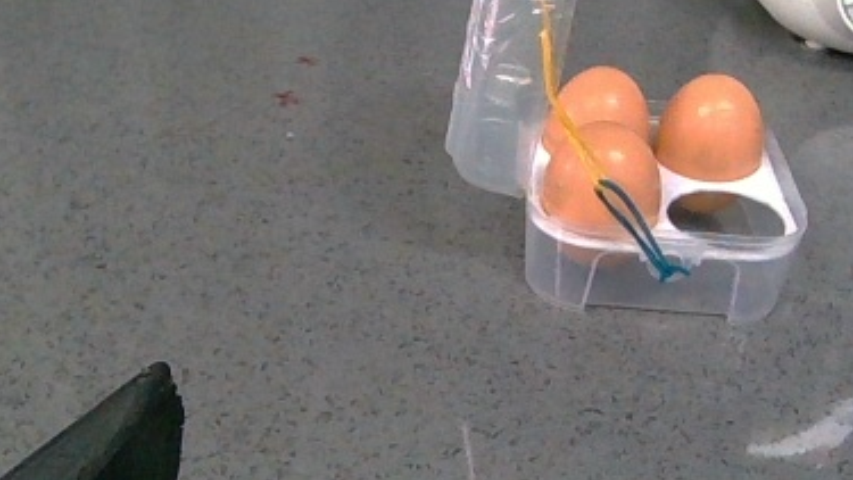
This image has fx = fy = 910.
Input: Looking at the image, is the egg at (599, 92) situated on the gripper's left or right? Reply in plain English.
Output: Easy: right.
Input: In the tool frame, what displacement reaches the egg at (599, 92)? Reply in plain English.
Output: Go 0.041 m right, 0.066 m down and 0.244 m forward.
